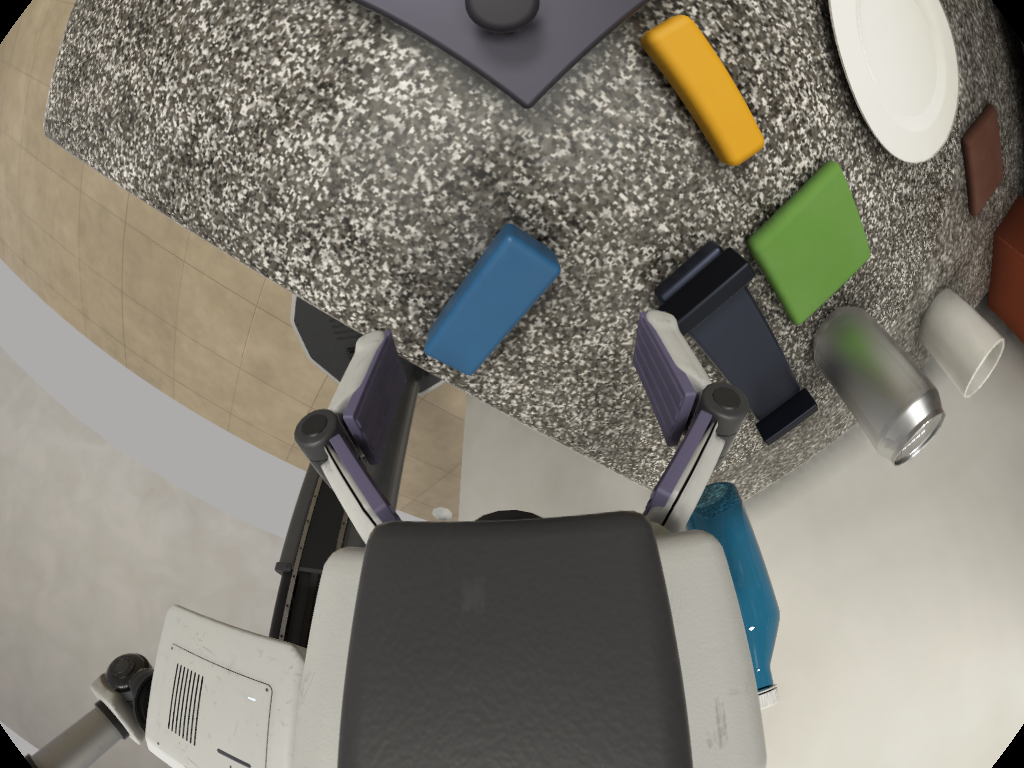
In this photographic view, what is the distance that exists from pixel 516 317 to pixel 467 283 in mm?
31

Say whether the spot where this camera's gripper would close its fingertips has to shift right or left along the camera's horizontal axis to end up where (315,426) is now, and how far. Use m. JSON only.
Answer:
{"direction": "left", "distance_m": 0.058}

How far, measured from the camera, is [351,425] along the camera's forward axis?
0.332ft

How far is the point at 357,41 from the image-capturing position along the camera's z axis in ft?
0.352

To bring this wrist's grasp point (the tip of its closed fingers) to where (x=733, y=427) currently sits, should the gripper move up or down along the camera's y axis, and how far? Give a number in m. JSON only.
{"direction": "down", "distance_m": 0.025}

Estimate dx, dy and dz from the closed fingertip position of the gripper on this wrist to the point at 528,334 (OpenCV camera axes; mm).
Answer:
(9, -18, 92)

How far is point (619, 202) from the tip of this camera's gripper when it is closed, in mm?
104

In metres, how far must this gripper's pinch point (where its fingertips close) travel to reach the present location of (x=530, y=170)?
0.094

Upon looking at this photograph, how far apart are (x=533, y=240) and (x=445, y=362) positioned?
0.084 m

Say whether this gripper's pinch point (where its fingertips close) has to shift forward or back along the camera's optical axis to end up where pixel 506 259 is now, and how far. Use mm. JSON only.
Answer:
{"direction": "forward", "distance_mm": 32}

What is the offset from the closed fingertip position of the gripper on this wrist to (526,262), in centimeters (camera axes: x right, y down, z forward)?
(0.5, -4.5, 3.4)

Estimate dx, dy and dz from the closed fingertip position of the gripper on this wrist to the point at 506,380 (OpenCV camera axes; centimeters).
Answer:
(-0.5, 1.1, 11.7)

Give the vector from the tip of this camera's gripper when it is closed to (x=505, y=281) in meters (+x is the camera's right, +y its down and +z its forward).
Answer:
(-0.005, -0.037, 0.040)

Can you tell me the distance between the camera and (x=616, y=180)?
6.41 inches

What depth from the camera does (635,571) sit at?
0.101 ft

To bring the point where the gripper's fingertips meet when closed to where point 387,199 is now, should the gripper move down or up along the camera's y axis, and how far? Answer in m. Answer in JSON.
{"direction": "up", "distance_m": 0.081}

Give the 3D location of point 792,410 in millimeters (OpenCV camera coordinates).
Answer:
(237, 22, 251)

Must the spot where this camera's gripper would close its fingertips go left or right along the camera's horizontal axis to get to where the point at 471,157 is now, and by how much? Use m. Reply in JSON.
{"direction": "left", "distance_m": 0.021}

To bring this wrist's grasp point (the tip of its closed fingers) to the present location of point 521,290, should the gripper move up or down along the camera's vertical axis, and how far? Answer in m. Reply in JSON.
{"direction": "up", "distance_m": 0.033}

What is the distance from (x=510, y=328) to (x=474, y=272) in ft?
0.117
